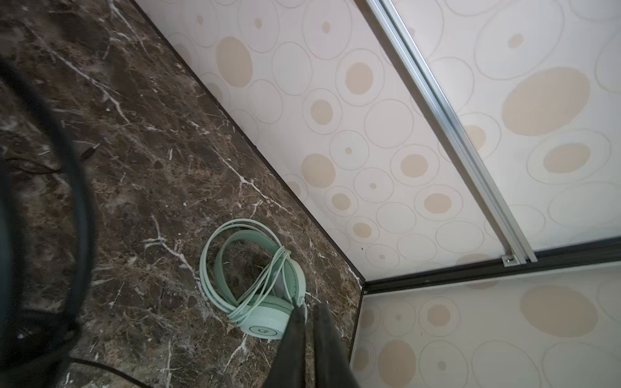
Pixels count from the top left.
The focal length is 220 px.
1. Lateral shift needed to align the end effector with the mint-green headphones, in centimetres?
Left by 7.9 centimetres
2. How far to go forward till I'm level with the mint-green headphones, in centimetres?
18.4 centimetres
